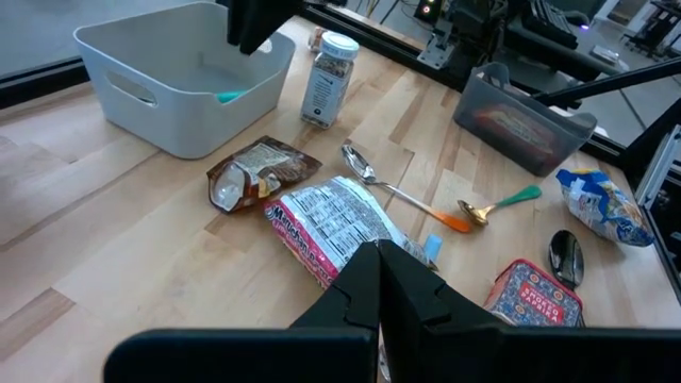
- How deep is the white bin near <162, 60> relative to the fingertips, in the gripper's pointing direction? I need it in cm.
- 36.5 cm in the pointing direction.
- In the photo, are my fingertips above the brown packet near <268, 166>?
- No.
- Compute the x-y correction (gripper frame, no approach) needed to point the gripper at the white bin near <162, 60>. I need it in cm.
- In the gripper frame, pointing the fingers straight at the white bin near <162, 60> calls for a shift of 24.0 cm left and 6.8 cm up.
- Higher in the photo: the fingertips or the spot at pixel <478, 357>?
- In the photo, the fingertips appear higher than the spot at pixel <478, 357>.
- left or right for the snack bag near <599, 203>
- Right!
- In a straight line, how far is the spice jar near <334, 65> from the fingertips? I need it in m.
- I estimate 0.330 m.
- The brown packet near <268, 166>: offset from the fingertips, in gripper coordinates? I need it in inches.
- The gripper should go 3.4 in left, 1.5 in down and 9.5 in forward.
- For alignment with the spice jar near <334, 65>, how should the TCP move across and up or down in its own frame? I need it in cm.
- The alignment correction needed for the spice jar near <334, 65> in the tool frame is 2.2 cm left and 6.0 cm up.
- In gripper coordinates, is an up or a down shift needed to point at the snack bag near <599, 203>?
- In the tool frame, pointing straight at the snack bag near <599, 203> requires the gripper to move down.
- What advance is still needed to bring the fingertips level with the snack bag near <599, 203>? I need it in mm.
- It's 287 mm.
